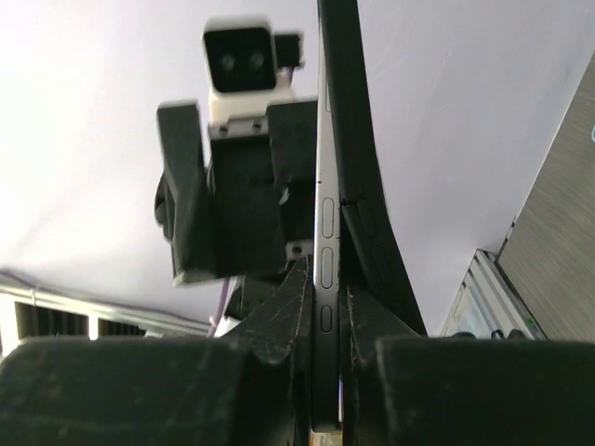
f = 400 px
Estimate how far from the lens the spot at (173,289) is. 82.6 centimeters
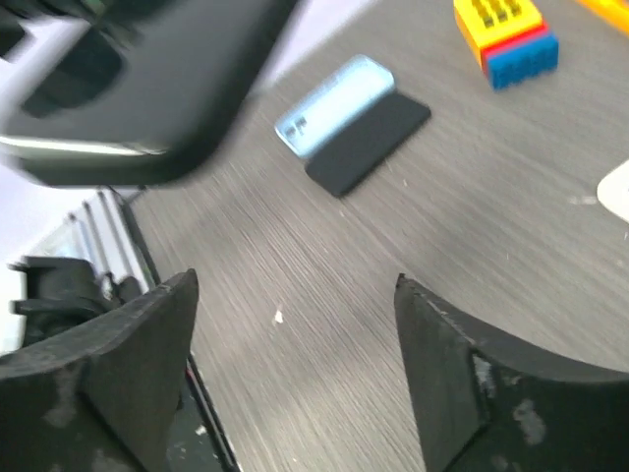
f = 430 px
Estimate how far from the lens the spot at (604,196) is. 35.6 centimeters
